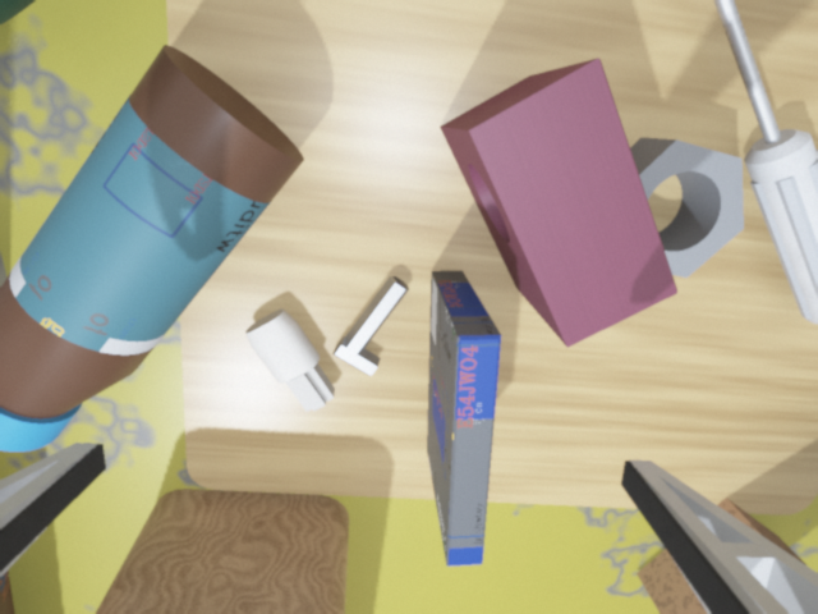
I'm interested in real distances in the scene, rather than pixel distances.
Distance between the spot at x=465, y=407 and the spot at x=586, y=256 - 49 millimetres
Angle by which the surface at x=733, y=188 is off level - 0°
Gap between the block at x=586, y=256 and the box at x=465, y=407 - 14 millimetres
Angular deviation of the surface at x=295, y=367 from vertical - 88°
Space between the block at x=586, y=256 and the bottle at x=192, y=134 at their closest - 42 millimetres
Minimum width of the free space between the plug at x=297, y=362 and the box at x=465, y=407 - 36 millimetres
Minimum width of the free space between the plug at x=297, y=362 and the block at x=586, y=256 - 74 millimetres
